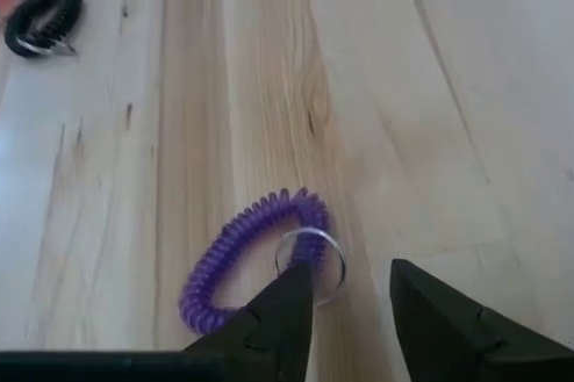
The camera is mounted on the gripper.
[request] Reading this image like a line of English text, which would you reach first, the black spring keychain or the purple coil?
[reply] the black spring keychain
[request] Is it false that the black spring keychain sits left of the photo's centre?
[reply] no
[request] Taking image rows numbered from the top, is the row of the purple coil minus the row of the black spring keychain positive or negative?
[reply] positive
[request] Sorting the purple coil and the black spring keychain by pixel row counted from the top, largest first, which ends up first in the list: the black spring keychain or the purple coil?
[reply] the purple coil
